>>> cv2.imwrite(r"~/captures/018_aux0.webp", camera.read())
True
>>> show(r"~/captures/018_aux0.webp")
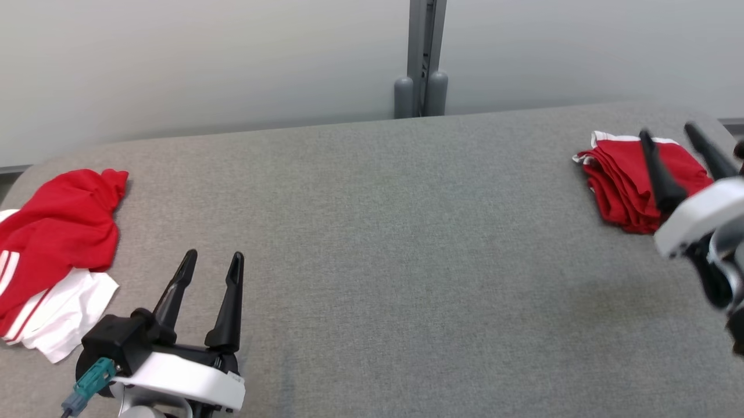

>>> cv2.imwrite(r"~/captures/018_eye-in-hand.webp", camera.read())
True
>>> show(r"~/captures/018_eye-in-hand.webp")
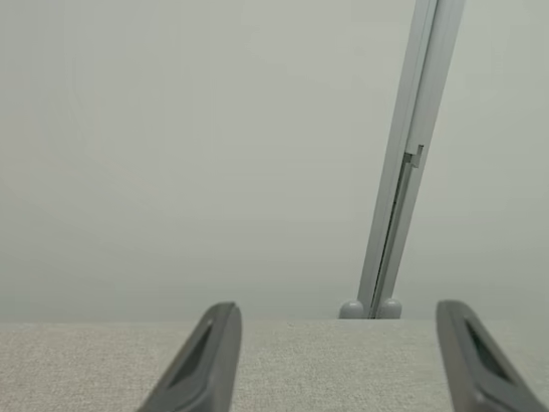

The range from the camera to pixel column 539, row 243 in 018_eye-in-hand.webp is 80.6 cm.
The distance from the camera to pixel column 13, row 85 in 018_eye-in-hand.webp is 62.1 cm.
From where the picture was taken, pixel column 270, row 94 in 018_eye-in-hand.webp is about 66.6 cm away.
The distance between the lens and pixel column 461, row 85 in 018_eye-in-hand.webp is 70.3 cm.
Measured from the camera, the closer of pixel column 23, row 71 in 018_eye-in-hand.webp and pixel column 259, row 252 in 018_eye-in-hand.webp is pixel column 23, row 71 in 018_eye-in-hand.webp.
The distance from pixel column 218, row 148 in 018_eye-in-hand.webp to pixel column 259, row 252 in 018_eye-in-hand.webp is 16.3 cm.
